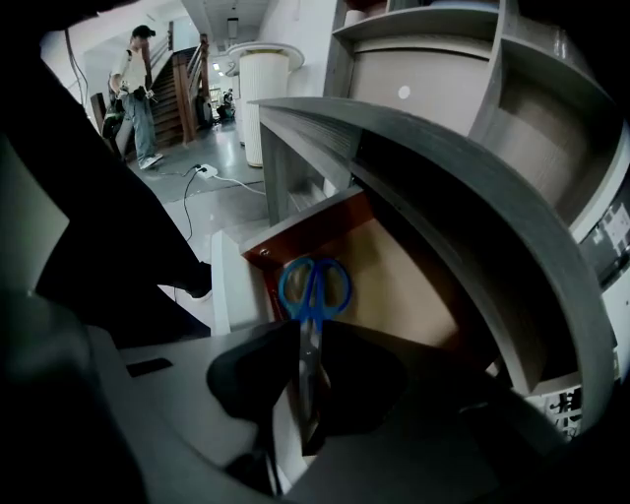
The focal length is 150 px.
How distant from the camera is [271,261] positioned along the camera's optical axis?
0.165m

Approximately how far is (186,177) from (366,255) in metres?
1.258

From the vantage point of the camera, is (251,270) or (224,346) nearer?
(224,346)

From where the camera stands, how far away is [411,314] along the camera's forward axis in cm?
12.3

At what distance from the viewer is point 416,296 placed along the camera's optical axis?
12.8 centimetres

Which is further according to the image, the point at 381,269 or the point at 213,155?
the point at 213,155

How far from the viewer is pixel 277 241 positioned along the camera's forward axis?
14.5 centimetres

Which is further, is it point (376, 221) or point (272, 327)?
point (376, 221)

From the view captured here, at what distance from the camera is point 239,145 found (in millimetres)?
1313

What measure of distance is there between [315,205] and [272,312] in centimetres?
11.8

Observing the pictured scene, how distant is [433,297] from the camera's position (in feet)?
0.399

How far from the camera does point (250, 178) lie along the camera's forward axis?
82.0 cm

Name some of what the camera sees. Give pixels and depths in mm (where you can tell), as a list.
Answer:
- scissors (312, 291)
- open drawer (413, 295): 130 mm

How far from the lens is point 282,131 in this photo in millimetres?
266

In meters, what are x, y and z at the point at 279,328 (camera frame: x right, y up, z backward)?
(-0.021, -0.048, -0.084)

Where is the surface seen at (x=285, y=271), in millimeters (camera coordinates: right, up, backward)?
(-33, -25, -173)

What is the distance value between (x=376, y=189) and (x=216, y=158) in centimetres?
147.5

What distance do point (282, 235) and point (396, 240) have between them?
12.7cm
